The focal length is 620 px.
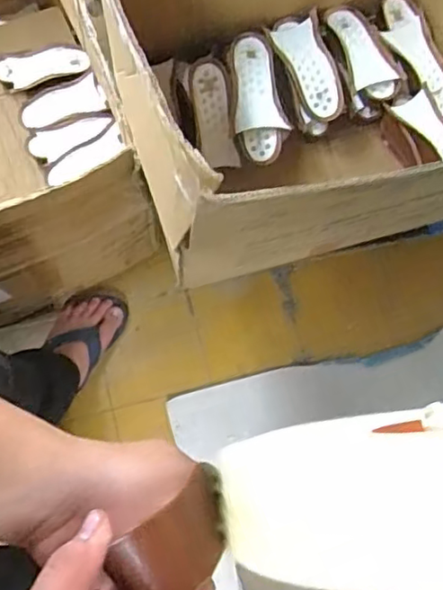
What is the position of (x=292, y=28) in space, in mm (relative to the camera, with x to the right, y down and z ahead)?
(114, -426, 978)

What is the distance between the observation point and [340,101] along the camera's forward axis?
3.136ft

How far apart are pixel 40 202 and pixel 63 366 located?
0.445m

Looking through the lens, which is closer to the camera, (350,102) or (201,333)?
(350,102)

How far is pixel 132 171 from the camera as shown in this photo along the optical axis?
0.889 metres

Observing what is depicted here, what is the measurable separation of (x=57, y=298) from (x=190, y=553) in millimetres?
882

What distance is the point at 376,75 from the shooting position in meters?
0.951

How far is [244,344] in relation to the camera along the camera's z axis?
1.278 metres

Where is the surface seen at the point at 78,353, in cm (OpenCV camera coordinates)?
(-27.3, 11.1, 117.8)

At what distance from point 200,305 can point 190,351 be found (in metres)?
0.097

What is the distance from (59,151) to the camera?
1218mm

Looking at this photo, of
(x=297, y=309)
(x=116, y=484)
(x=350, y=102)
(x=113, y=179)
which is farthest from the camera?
(x=297, y=309)

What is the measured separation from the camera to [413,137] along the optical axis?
958 millimetres

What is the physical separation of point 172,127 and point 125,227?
473 mm

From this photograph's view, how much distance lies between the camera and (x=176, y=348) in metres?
1.288

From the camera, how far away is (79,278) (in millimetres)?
1128

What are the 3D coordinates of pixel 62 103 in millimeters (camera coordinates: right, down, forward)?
(-324, -389, 1235)

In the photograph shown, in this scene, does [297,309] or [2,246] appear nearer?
[2,246]

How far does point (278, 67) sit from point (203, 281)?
14.13 inches

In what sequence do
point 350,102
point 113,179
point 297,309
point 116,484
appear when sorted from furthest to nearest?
point 297,309 → point 350,102 → point 113,179 → point 116,484

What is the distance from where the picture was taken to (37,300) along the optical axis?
1130 mm

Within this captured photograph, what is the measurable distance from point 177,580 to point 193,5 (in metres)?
0.802

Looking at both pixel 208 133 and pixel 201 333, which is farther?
pixel 201 333
